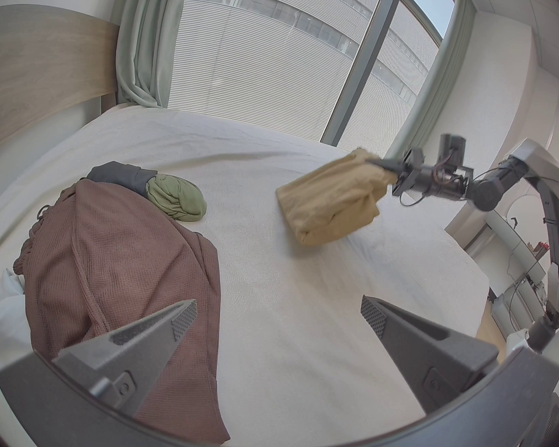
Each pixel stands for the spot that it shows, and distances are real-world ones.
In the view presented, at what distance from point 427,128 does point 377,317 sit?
2217mm

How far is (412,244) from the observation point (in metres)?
0.54

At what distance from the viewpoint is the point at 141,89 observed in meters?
0.64

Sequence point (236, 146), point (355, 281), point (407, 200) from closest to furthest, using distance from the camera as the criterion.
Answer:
point (355, 281)
point (236, 146)
point (407, 200)

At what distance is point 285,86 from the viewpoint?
1044mm

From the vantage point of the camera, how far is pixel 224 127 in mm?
808

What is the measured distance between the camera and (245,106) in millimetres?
1062

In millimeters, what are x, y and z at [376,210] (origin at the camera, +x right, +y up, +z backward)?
(168, 21, -284)

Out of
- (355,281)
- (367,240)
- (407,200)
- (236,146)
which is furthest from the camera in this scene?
(407,200)

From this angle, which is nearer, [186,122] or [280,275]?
[280,275]

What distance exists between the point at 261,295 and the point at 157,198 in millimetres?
246

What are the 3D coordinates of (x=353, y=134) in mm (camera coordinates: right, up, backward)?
(670, 790, -1397)

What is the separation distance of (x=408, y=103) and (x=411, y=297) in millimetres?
1893

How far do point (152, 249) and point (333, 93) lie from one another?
1.59 metres

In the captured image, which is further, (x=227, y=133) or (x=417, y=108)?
(x=417, y=108)

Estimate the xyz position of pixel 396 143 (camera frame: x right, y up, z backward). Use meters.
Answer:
(1.183, 0.785, -1.478)

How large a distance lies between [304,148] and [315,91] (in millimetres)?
613

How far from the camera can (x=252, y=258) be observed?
11.88 inches

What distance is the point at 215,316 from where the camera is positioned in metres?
0.21

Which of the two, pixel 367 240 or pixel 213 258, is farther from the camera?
pixel 367 240

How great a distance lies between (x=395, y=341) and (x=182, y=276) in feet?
0.76

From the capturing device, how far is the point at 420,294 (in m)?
0.36

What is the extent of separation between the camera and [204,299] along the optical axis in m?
0.21
